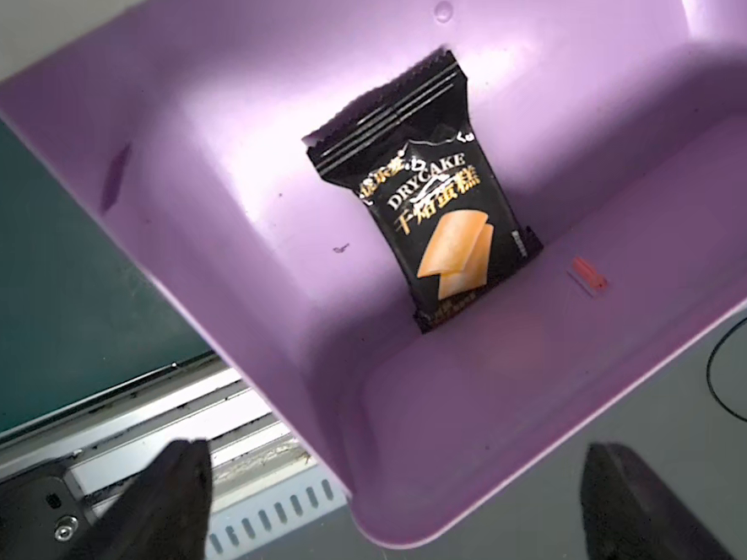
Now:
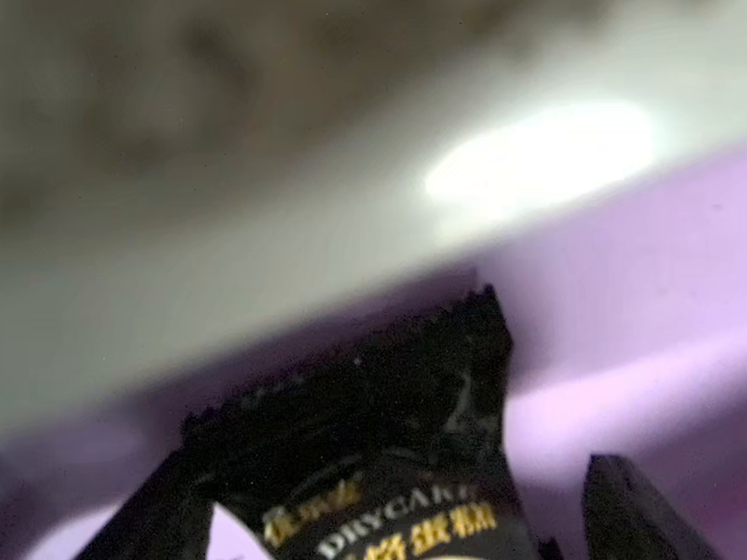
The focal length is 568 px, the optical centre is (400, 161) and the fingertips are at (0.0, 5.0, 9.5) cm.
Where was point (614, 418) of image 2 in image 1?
[540, 149]
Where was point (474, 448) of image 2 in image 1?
[458, 136]
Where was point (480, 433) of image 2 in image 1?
[460, 129]
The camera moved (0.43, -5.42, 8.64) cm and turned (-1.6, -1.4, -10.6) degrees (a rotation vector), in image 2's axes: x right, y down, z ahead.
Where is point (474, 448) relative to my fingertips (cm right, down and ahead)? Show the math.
In image 1: (458, 136)
Lens distortion: small
Corrected for the turn = (458, 136) rotated by (1.6, 1.4, 10.6) degrees = (477, 133)
Shift in y = 133 - 448 = -315 px
Pixels from centre = 133 - 161 = -28 px
Depth = (focal length · move down - pixels from centre · move ahead) / shift = (568 · (-5.42) - (-28) · 8.64) / (-315) = (-3078.56 - (-241.92)) / (-315) = -2836.64 / (-315) = 9.0 cm
Right of the camera ≈ 1.2 cm
Down from the camera ≈ 4.3 cm
From the fingertips = (right, down, depth) - fingertips = (1.2, 4.3, 9.0) - (0.0, 5.0, 9.5) = (1.2, -0.7, -0.5) cm
Between the fingers? yes
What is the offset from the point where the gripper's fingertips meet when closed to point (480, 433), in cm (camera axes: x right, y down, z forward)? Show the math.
In image 1: (460, 129)
Lens distortion: small
Corrected for the turn = (460, 129) rotated by (1.6, 1.4, 10.6) degrees = (480, 126)
Shift in y = 126 - 433 = -307 px
Pixels from centre = 126 - 161 = -35 px
Depth = (focal length · move down - pixels from centre · move ahead) / shift = (568 · (-5.42) - (-35) · 8.64) / (-307) = (-3078.56 - (-302.4)) / (-307) = -2776.16 / (-307) = 9.0 cm
Right of the camera ≈ 1.3 cm
Down from the camera ≈ 4.1 cm
From the fingertips = (right, down, depth) - fingertips = (1.3, 4.1, 9.0) - (0.0, 5.0, 9.5) = (1.3, -0.9, -0.5) cm
Between the fingers? maybe
